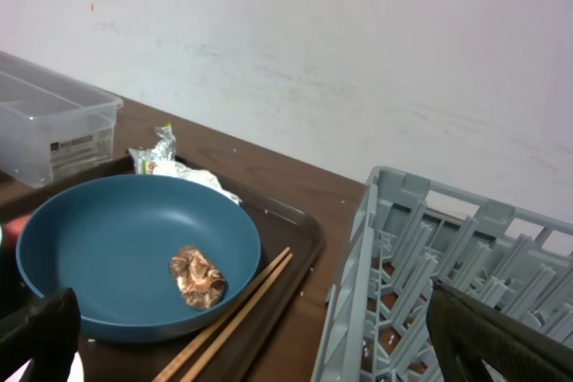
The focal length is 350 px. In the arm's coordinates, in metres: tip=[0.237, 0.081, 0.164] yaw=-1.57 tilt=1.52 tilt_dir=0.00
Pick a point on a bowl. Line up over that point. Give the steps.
Bowl: at (103, 237)
Going straight down, the gripper lands: below the image
Gap right in the image: about -0.130 m
Gap up in the image: about 0.216 m
Image right, in the arm's axes = (cos(yaw), sin(yaw)) = (cos(-1.57), sin(-1.57)) = (0.001, -1.000)
Image up, in the arm's axes = (-sin(yaw), cos(yaw)) = (1.000, 0.001)
Move = gap right * image right + gap up * image up = -0.130 * (0.001, -1.000) + 0.216 * (1.000, 0.001) = (0.216, 0.130) m
New position = tip + move = (0.237, 0.081) + (0.216, 0.130) = (0.453, 0.211) m
Length of the move = sqrt(0.216^2 + 0.130^2) = 0.252 m
Lined up before moving (within 0.02 m)? 0.252 >= 0.02, so no
